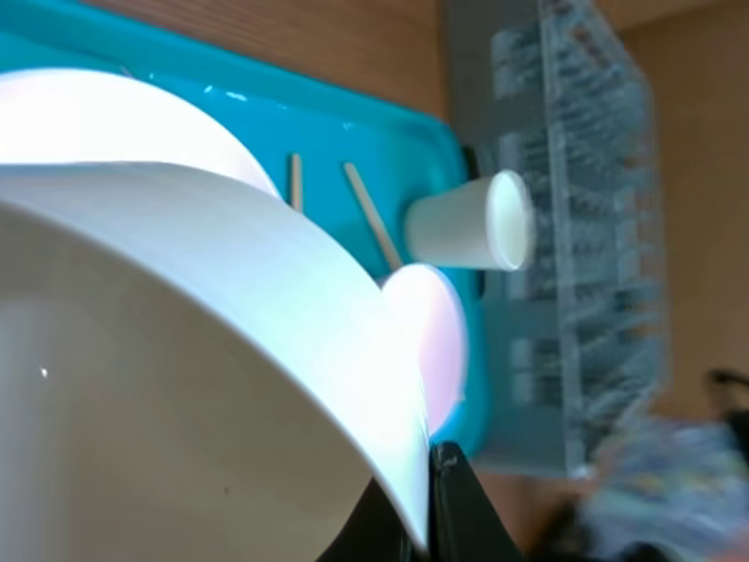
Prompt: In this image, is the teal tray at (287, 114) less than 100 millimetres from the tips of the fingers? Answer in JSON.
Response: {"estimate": false}

